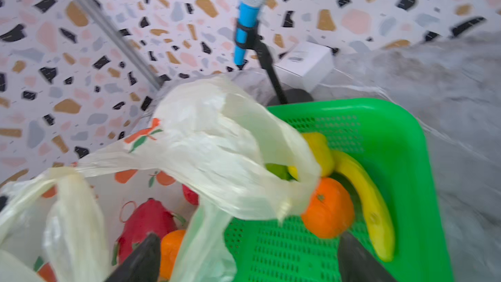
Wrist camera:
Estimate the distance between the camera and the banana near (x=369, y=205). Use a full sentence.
From the lens, the banana near (x=369, y=205) is about 28.6 cm away.
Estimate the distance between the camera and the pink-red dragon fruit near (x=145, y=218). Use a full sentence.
From the lens, the pink-red dragon fruit near (x=145, y=218) is about 36.3 cm away.
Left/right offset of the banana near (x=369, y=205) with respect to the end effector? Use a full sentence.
Taken left-right from the claw, the banana near (x=369, y=205) is located 15.3 cm right.
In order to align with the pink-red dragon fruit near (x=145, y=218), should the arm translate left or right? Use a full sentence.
From the hand's current position, the pink-red dragon fruit near (x=145, y=218) is to the left.
